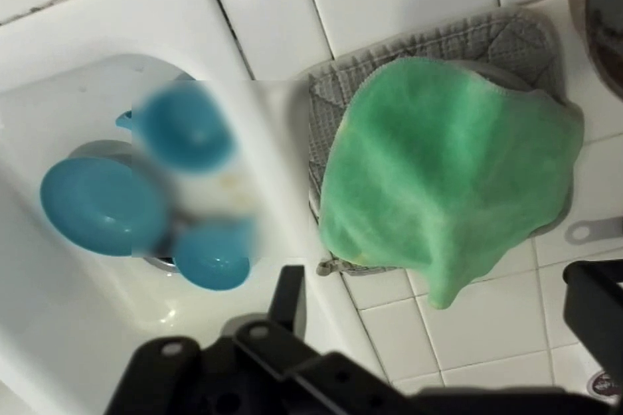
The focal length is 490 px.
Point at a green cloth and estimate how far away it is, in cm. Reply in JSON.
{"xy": [455, 149], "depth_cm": 30.3}
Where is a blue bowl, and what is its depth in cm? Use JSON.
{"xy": [103, 204], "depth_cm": 59.3}
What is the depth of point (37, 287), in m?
0.600
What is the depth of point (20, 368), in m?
0.578
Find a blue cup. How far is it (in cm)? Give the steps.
Pixel: (177, 124)
Edge pixels: (154, 96), (203, 171)
Apparent span = √((203 − 154)² + (171 − 96)²) = 90 px
Actual span ≈ 9.0 cm
Depth = focal length × actual span / apparent span = 490 × 9.0 / 90 = 49.0 cm
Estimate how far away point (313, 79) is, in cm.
32.4
